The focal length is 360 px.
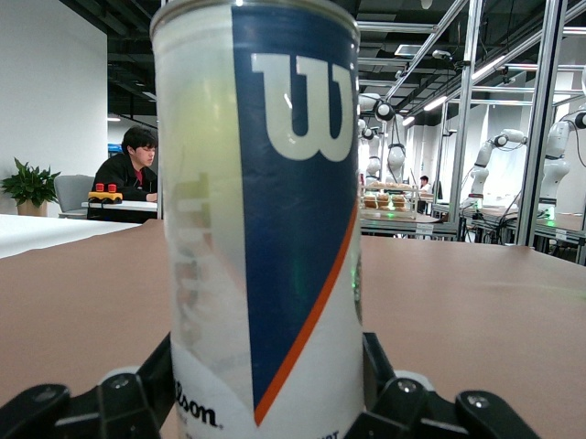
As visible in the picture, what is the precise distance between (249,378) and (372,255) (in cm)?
74.2

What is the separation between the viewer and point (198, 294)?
111mm

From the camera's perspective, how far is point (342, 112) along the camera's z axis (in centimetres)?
11.3

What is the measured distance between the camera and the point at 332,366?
0.12m

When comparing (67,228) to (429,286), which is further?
(67,228)

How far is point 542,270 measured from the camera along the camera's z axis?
759mm

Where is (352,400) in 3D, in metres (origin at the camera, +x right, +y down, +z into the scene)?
(0.020, 0.062, 0.123)

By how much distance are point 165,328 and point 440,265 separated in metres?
0.59

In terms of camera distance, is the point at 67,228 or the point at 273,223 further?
the point at 67,228

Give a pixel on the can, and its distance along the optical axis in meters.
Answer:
(261, 230), 0.105 meters

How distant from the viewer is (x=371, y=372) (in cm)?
12.5

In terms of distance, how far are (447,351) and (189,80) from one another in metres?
0.36

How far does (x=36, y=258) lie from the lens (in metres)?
0.63

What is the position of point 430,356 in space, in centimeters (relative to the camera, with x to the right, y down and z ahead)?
(13.2, 13.0, 34.5)

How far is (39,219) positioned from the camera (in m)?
1.15

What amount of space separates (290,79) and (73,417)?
0.12 meters

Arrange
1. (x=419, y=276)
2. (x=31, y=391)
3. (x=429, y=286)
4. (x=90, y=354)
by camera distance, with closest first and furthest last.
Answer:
(x=31, y=391), (x=90, y=354), (x=429, y=286), (x=419, y=276)

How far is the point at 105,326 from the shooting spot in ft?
1.22
